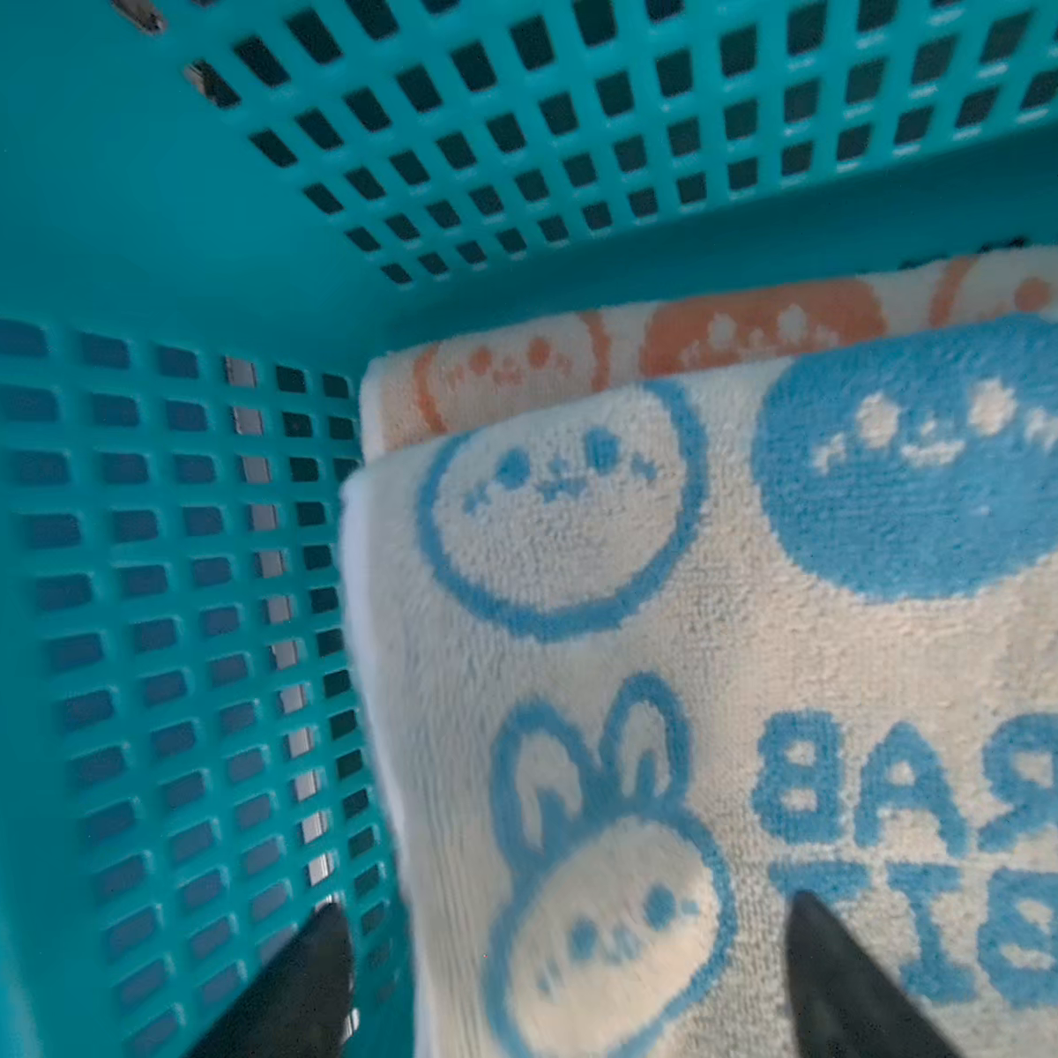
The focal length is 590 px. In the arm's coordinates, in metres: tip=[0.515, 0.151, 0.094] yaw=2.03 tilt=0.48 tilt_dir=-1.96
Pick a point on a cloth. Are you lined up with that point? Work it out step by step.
Cloth: pixel (945, 626)
Going straight down, the gripper lands at: (612, 780)
Offset right in the picture ≈ 0.062 m
Offset up in the picture ≈ 0.034 m
Picture right, in the arm's axes = (cos(yaw), sin(yaw)) = (cos(2.03), sin(2.03)) = (-0.443, 0.896)
Picture up, in the arm's axes = (-sin(yaw), cos(yaw)) = (-0.896, -0.443)
Move = offset right × picture right + offset up × picture up = 0.062 × (-0.443, 0.896) + 0.034 × (-0.896, -0.443) = (-0.058, 0.040) m
Target = tip + move = (0.515, 0.151) + (-0.058, 0.040) = (0.457, 0.191) m
Length of the move = √((-0.058)² + 0.040²) = 0.070 m
Lined up (within 0.02 m)? 0.070 ≥ 0.02, so no
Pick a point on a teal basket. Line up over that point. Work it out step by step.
Teal basket: pixel (128, 211)
Going straight down, the gripper lands at: (612, 780)
Offset right in the picture ≈ -0.081 m
Offset up in the picture ≈ 0.105 m
Picture right, in the arm's axes = (cos(yaw), sin(yaw)) = (cos(2.03), sin(2.03)) = (-0.443, 0.896)
Picture up, in the arm's axes = (-sin(yaw), cos(yaw)) = (-0.896, -0.443)
Move = offset right × picture right + offset up × picture up = -0.081 × (-0.443, 0.896) + 0.105 × (-0.896, -0.443) = (-0.058, -0.119) m
Target = tip + move = (0.515, 0.151) + (-0.058, -0.119) = (0.457, 0.032) m
Length of the move = √((-0.058)² + (-0.119)²) = 0.132 m
Lined up already (within 0.02 m)? 0.132 ≥ 0.02, so no
